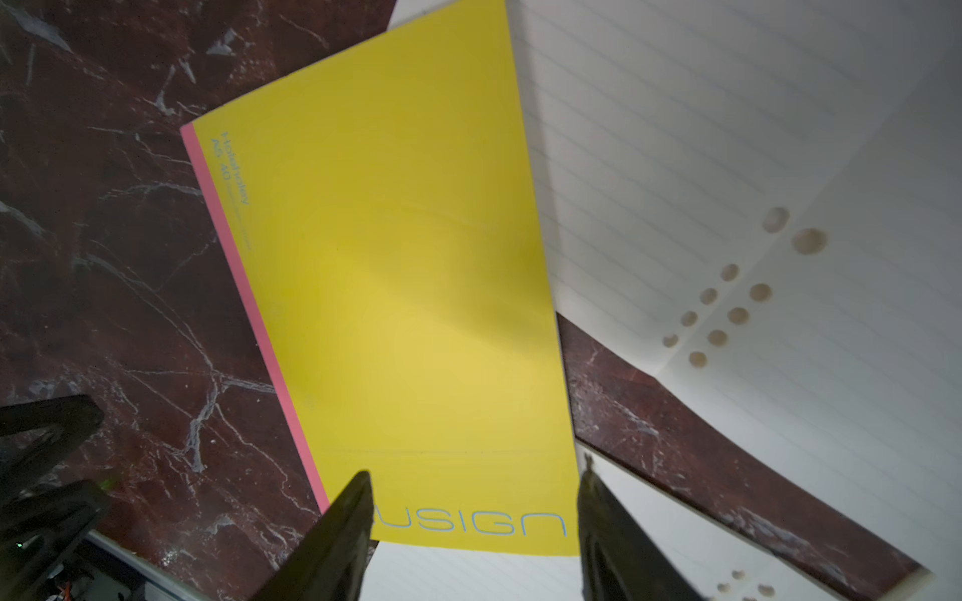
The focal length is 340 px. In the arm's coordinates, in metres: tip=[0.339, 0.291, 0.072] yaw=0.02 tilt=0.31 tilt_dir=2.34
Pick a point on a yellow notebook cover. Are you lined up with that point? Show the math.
Yellow notebook cover: pixel (362, 170)
Going straight down, the gripper lands at: (501, 390)
Gap right in the picture ≈ -0.058 m
Gap up in the picture ≈ 0.085 m
Picture right, in the arm's axes = (cos(yaw), sin(yaw)) = (cos(0.02), sin(0.02)) = (1.000, 0.020)
Picture up, in the arm's axes = (-sin(yaw), cos(yaw)) = (-0.020, 1.000)
Move = gap right × picture right + gap up × picture up = -0.058 × (1.000, 0.020) + 0.085 × (-0.020, 1.000) = (-0.060, 0.084) m
Target = tip + move = (0.339, 0.291) + (-0.060, 0.084) = (0.279, 0.375) m
Length of the move = √((-0.060)² + 0.084²) = 0.103 m
Lined up (within 0.02 m)? 0.103 ≥ 0.02, so no
